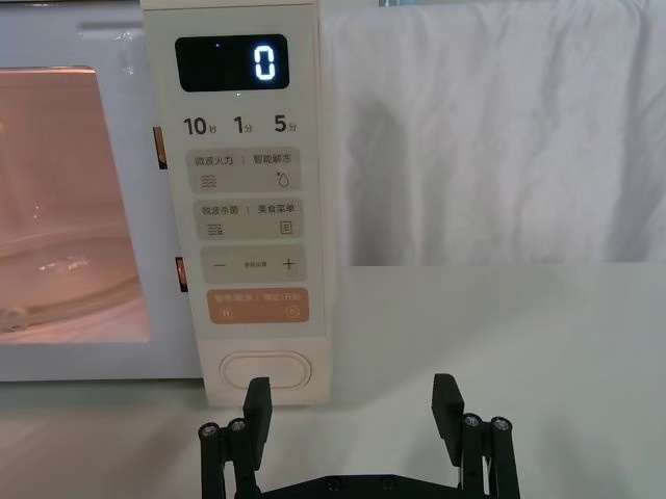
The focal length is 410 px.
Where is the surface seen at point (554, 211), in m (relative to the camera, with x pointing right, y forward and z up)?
(0.305, 0.560, 0.056)

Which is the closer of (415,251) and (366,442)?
(366,442)

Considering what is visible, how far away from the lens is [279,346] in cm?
25.1

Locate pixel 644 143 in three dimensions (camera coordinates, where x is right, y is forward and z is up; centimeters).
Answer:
(39.8, 51.7, 13.8)

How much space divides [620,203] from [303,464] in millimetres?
544

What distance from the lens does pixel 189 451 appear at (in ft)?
0.825

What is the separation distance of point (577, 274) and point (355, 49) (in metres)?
0.377

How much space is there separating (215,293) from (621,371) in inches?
12.26

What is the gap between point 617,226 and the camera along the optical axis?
0.561 m

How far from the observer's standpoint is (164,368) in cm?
28.3

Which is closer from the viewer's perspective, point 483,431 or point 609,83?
point 483,431

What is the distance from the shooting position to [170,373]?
0.286m

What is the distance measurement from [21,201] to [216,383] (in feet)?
1.330

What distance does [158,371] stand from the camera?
28.6 cm

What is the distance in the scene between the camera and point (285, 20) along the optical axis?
18.6cm

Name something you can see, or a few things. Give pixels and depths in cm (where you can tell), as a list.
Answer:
- white cloth backdrop [498,134]: 52.5 cm
- orange key [258,305]: 24.0 cm
- button [269,370]

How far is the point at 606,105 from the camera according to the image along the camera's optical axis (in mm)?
503

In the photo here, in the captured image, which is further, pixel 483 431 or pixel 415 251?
pixel 415 251
